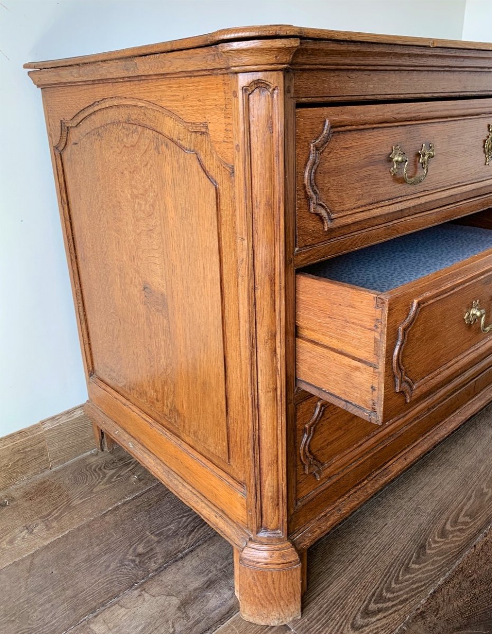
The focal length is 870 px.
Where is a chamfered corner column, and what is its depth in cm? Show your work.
Location: (269, 353)
Edges: (251, 51), (273, 624)
Apparent size = √((273 - 251)² + (624 - 51)²) = 573 px
Real size ≈ 82.6 cm
Depth = focal length × real size / apparent size = 870 × 82.6 / 573 = 125.4 cm
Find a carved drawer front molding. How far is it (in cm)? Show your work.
Location: (311, 176)
Edges: (323, 228), (326, 119)
Apparent size = √((326 - 323)² + (228 - 119)²) = 109 px
Real size ≈ 14.9 cm
Depth = focal length × real size / apparent size = 870 × 14.9 / 109 = 118.9 cm
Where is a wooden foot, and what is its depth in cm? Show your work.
Location: (269, 583)
Edges: (266, 544), (272, 624)
Apparent size = √((272 - 266)² + (624 - 544)²) = 80 px
Real size ≈ 12.7 cm
Depth = focal length × real size / apparent size = 870 × 12.7 / 80 = 138.1 cm
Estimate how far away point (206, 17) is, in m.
1.790
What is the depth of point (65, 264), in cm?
173.1
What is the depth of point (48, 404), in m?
1.784
